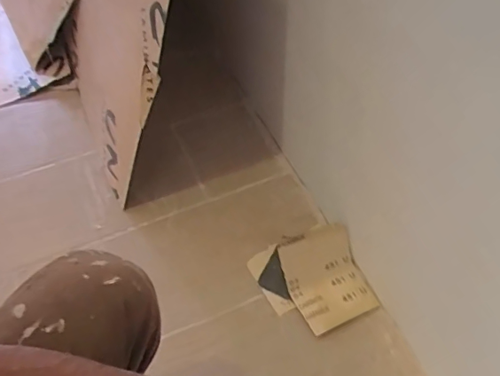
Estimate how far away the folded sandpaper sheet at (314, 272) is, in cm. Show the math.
Endpoints: (253, 276), (347, 230)
Real size ≈ 15.4 cm
Size in the image = √((347 - 253)² + (276 - 230)²) = 105 px
Focal length ≈ 500 px
Depth = focal length · real size / size in the image = 500 · 15.4 / 105 = 73.3 cm
